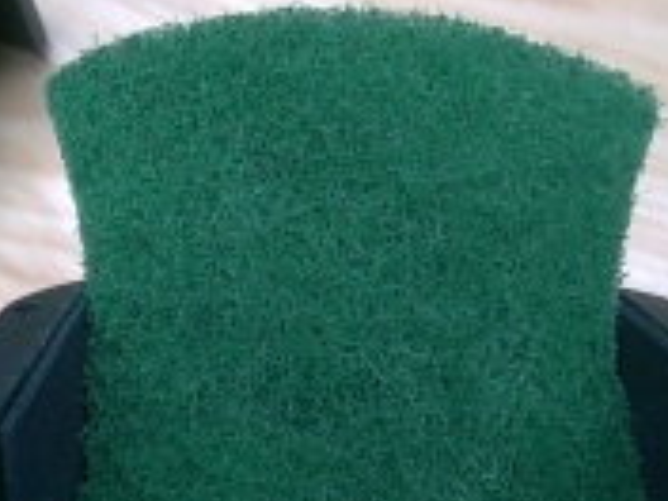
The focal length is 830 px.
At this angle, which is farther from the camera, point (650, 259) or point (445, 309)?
point (650, 259)

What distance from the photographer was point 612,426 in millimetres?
84

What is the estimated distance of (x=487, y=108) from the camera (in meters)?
0.086

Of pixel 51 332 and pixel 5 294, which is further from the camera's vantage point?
pixel 5 294

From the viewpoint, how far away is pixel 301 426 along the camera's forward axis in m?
0.080

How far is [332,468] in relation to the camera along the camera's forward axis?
79 mm

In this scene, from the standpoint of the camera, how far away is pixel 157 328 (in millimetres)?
82

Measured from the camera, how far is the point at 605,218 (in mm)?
87

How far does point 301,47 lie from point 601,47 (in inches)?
6.92

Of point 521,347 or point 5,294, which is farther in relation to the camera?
point 5,294

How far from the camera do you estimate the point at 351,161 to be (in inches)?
3.31

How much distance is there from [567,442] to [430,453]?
14 millimetres

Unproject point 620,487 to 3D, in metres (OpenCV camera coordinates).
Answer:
(0.028, 0.024, 0.083)

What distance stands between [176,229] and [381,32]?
0.097ft

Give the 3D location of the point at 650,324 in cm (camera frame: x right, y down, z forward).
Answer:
(3.2, 0.8, 8.6)

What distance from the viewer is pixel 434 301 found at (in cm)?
8.2

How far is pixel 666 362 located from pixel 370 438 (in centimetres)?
3.0

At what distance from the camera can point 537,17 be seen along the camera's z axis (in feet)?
0.804

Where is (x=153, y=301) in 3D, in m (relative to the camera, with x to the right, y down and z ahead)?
(-0.018, 0.005, 0.083)

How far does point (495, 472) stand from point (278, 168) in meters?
0.037

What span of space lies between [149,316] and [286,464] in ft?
0.067
